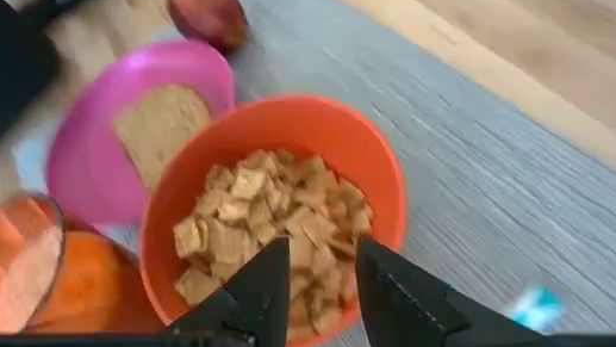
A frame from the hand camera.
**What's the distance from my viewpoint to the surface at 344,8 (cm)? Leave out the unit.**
35.9

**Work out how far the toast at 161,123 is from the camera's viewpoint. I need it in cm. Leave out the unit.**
32.5

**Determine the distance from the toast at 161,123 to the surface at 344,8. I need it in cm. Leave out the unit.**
19.5

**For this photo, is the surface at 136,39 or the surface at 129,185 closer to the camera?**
surface at 129,185

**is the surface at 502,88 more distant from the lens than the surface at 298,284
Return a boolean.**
True

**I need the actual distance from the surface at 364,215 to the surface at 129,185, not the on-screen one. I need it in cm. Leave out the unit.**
20.7

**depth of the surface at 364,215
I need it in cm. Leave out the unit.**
23.1

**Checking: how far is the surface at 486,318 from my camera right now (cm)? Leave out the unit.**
6.3

